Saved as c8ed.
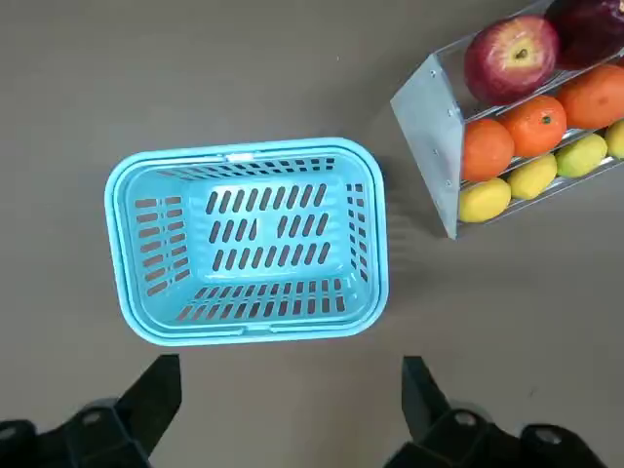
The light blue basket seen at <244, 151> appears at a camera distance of 43 centimeters.
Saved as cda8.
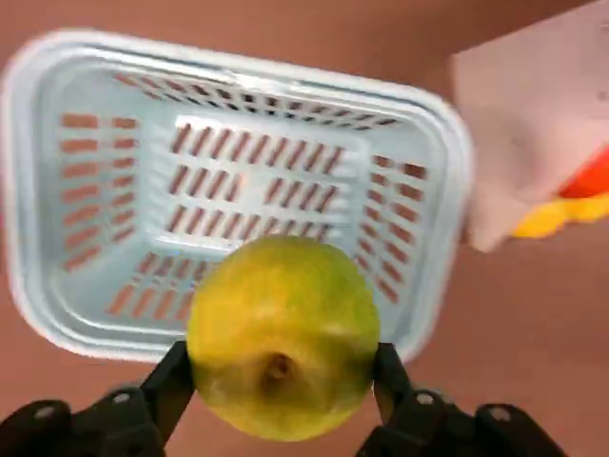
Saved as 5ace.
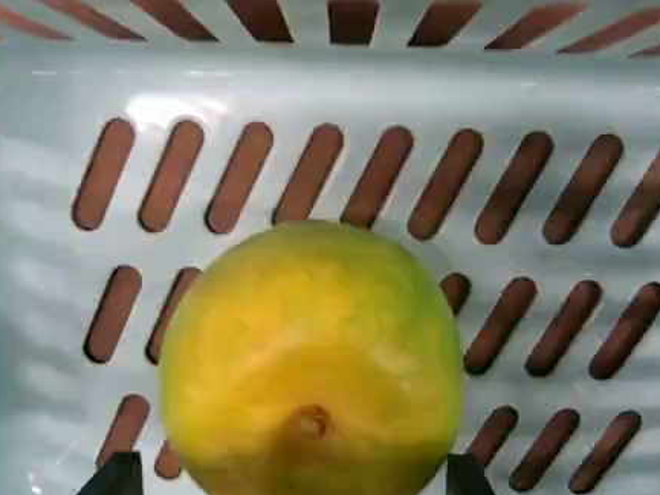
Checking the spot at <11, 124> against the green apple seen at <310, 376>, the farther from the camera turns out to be the spot at <11, 124>.
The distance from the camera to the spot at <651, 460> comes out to 21 centimeters.
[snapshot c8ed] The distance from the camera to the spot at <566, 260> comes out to 61 centimeters.
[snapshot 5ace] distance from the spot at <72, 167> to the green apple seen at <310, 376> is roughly 11 centimeters
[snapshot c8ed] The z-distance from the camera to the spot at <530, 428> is 9 centimeters.
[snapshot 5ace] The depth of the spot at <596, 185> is 19 centimeters.
